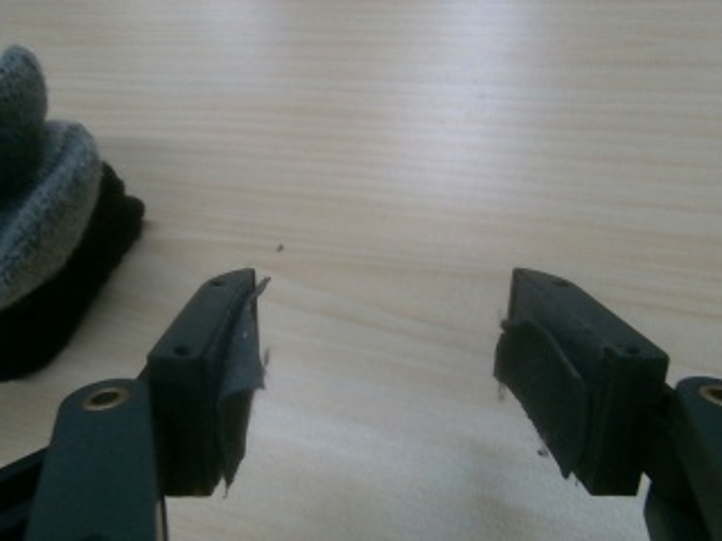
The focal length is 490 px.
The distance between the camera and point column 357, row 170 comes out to 21.5 centimetres.
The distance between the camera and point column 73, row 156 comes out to 16.6 centimetres.
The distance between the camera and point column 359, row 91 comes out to 25.1 centimetres.
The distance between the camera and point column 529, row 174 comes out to 20.1 centimetres.
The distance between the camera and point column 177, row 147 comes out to 24.0 centimetres.
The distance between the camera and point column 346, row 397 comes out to 15.4 centimetres.
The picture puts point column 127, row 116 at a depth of 26.3 centimetres.
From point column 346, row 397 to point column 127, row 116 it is 20.7 centimetres.
